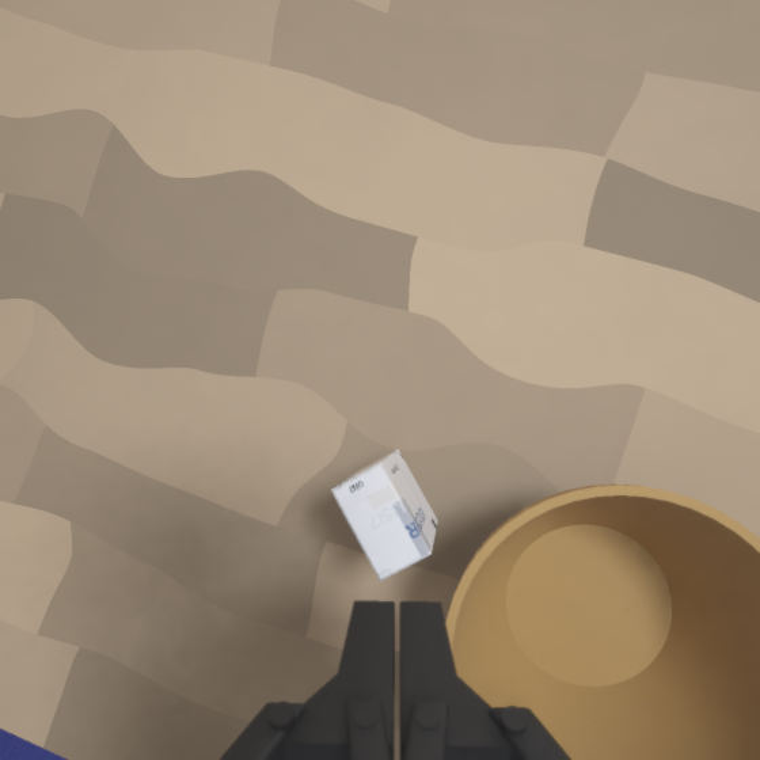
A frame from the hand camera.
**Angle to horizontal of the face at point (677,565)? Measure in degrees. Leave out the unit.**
61

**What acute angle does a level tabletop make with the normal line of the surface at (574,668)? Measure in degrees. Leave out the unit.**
90

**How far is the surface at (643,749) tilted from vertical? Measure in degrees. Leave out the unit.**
24

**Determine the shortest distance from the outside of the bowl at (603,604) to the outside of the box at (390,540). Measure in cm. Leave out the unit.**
1.1

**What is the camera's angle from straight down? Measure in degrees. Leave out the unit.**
8

